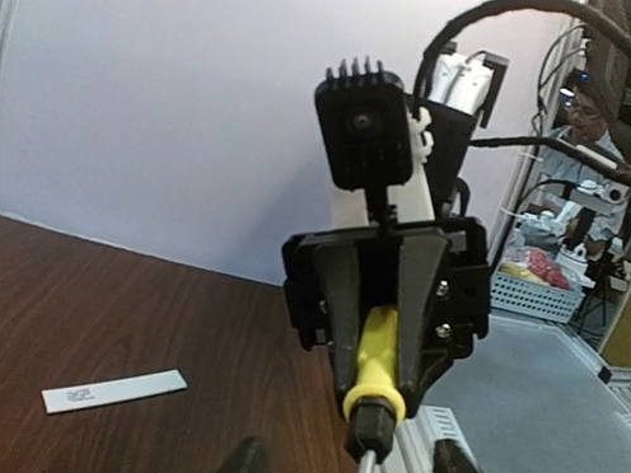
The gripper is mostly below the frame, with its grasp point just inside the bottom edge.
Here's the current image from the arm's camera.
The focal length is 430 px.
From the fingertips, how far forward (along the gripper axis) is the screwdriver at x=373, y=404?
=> Estimated 2.5 cm.
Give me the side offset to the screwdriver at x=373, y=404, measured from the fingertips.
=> Around 0.7 cm right.
